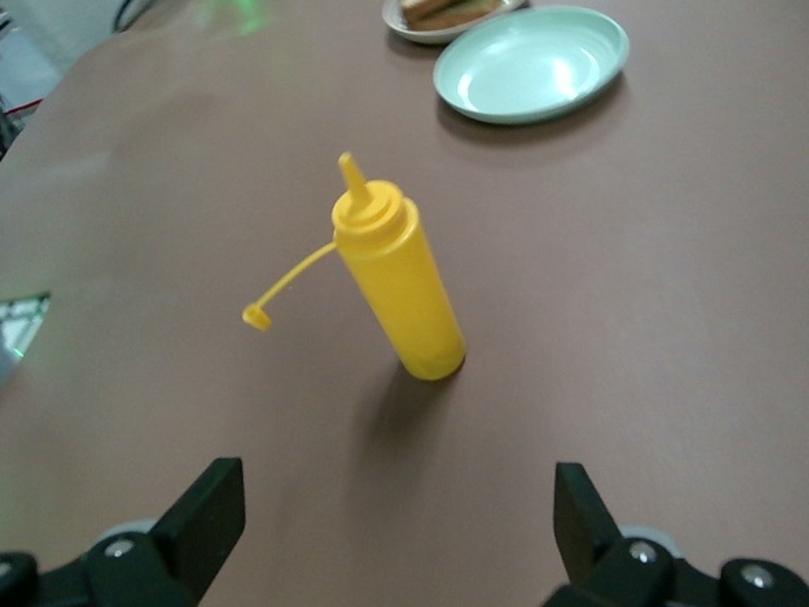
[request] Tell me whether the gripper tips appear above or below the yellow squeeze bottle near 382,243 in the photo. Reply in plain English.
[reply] The gripper tips appear below the yellow squeeze bottle near 382,243 in the photo.
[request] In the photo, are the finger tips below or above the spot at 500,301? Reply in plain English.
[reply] In the photo, the finger tips are below the spot at 500,301.
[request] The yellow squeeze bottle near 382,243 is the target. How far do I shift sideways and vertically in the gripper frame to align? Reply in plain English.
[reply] In gripper coordinates, pointing the fingers straight at the yellow squeeze bottle near 382,243 calls for a shift of 0.016 metres to the left and 0.066 metres up.
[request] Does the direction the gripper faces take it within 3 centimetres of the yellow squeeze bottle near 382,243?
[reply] Nope.
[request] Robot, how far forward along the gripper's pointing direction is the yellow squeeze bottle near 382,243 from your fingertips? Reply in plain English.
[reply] In the pointing direction, the distance still to close between the jaws and the yellow squeeze bottle near 382,243 is 0.105 metres.
